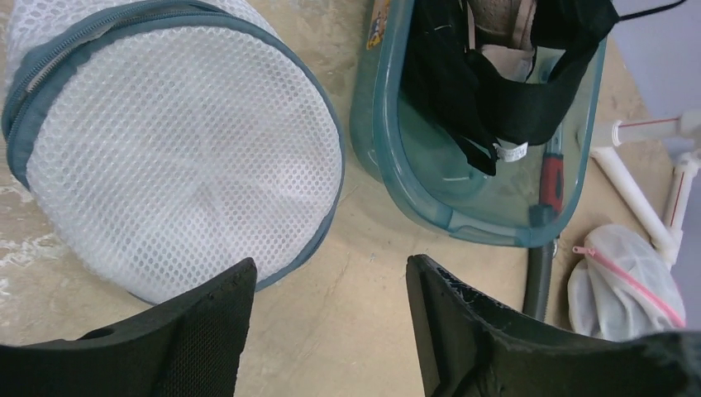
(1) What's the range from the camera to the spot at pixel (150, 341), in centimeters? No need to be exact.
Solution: Maybe 7 cm.
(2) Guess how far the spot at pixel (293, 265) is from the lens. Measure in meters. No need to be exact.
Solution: It's 0.24 m away.
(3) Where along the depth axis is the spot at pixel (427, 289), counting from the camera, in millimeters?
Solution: Close to 127 mm.
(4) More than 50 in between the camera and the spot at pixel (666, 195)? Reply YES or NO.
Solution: NO.
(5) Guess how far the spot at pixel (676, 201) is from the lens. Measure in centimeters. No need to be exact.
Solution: Around 67 cm.
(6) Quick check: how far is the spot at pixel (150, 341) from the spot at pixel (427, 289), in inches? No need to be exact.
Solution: About 3 in apart.
